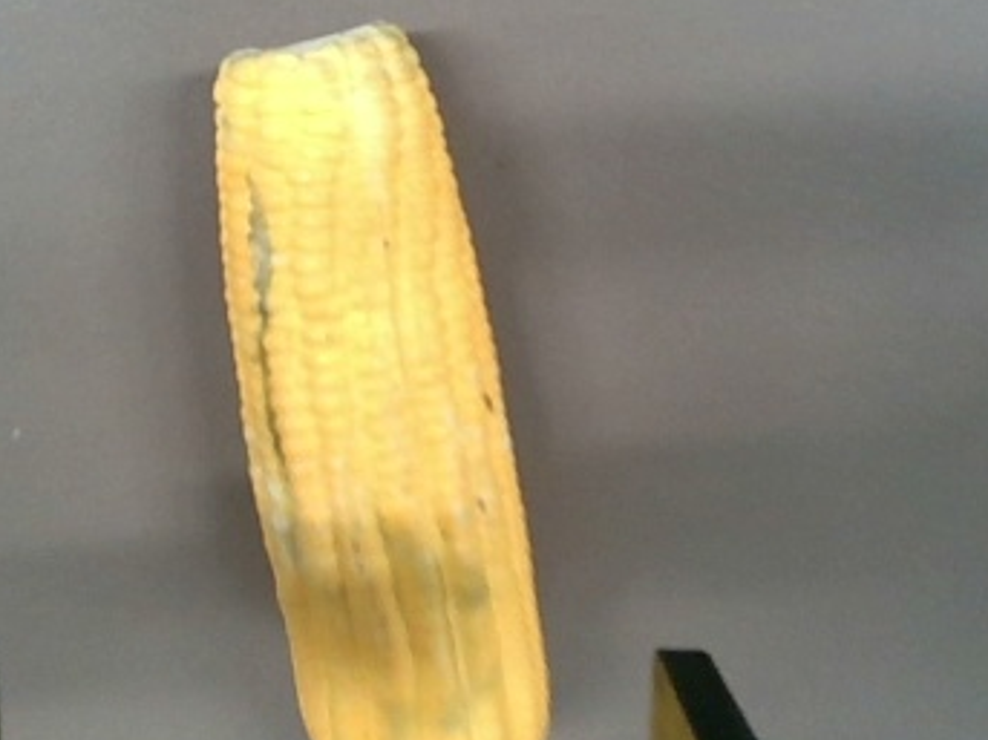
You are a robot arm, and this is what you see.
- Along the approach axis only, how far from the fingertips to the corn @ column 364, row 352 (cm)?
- 3.3 centimeters ahead.
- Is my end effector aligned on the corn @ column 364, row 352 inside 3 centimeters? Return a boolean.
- False
